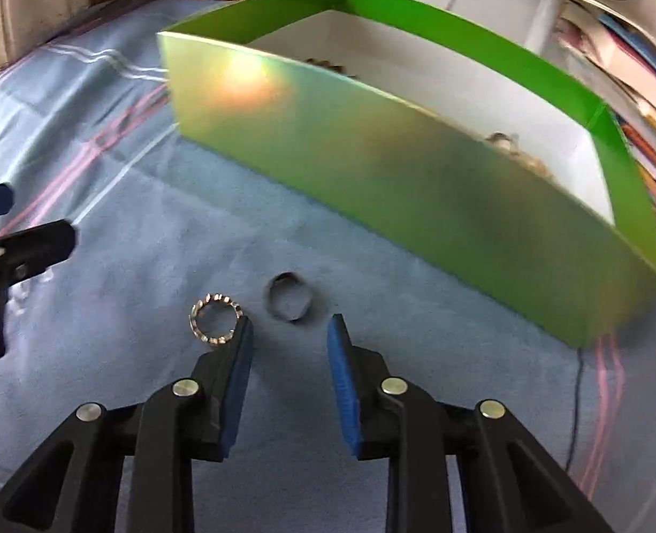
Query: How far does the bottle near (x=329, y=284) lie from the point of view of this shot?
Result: No bottle visible
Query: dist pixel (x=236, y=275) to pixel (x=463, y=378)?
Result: 11.2 centimeters
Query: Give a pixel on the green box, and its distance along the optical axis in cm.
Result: (x=402, y=173), 12.7 centimeters
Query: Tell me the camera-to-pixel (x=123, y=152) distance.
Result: 17.2 centimeters
